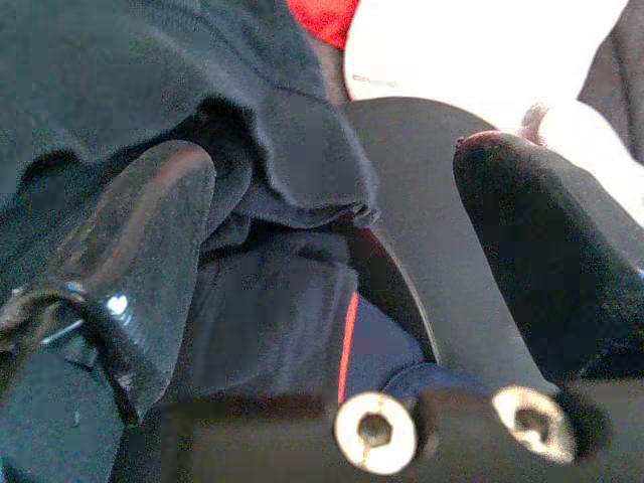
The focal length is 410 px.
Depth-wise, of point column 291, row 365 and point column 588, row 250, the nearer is point column 588, row 250.
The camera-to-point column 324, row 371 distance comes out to 17.0 centimetres.
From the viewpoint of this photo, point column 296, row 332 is 16.5 centimetres away.
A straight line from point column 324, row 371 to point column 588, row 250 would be 12.8 centimetres long.
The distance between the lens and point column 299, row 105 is 14.3 centimetres.
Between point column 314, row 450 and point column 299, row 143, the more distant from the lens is point column 299, row 143.
